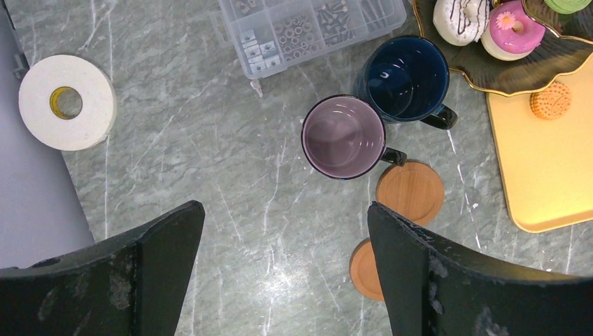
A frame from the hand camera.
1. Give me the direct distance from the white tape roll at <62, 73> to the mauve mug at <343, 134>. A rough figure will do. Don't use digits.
Thirty-seven centimetres.
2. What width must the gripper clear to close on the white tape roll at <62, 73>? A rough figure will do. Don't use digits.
Twelve centimetres.
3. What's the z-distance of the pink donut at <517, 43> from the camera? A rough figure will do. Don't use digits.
Thirty-six centimetres.
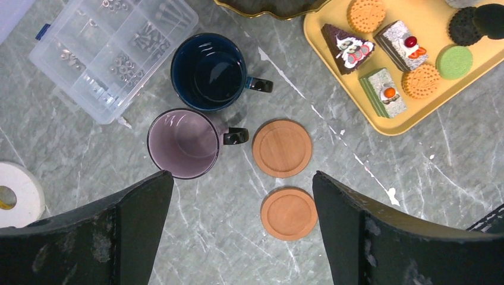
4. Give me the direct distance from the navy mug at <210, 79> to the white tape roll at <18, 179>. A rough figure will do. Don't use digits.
Thirty-six centimetres.
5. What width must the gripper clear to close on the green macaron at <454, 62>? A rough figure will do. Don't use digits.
Five centimetres.
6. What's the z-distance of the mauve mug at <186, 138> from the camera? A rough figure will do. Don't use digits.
Thirty-nine centimetres.
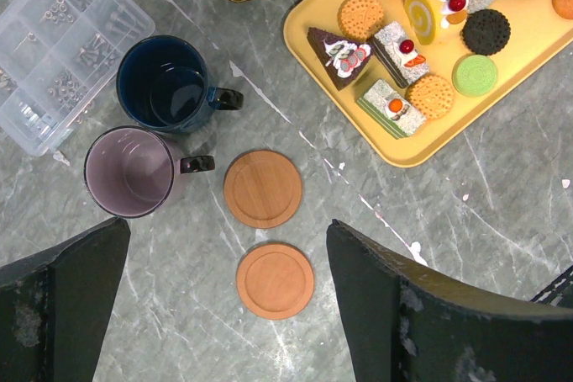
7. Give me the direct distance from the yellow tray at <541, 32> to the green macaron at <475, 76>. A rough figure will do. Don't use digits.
Nine centimetres.
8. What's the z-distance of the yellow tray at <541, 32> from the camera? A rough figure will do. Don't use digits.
Thirty-nine centimetres.
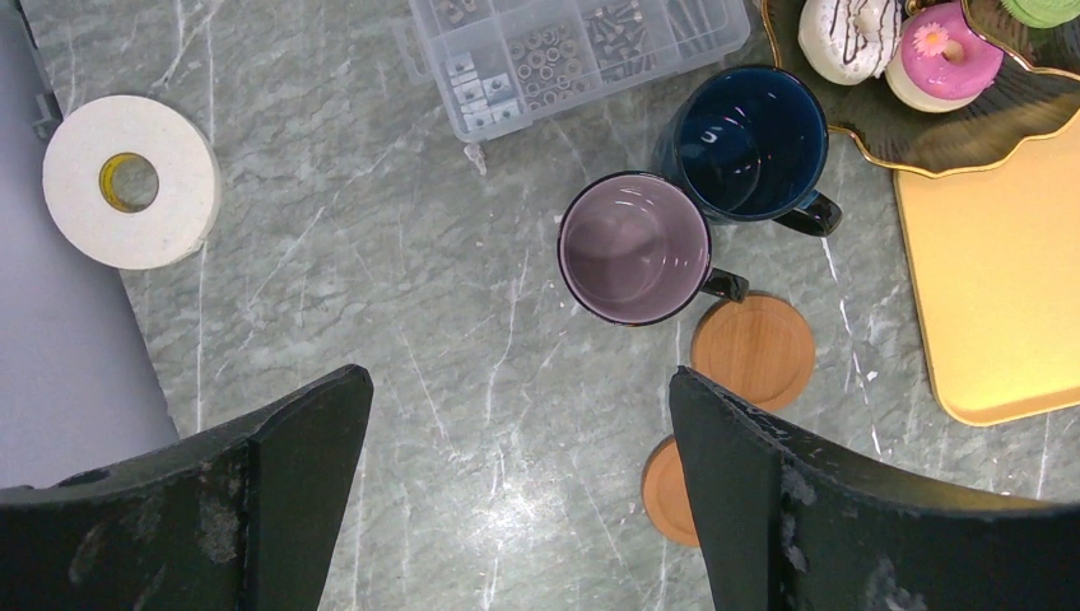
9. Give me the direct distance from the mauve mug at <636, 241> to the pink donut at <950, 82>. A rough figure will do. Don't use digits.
Twenty-three centimetres.
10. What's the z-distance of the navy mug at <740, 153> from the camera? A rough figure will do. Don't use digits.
Thirty-nine centimetres.
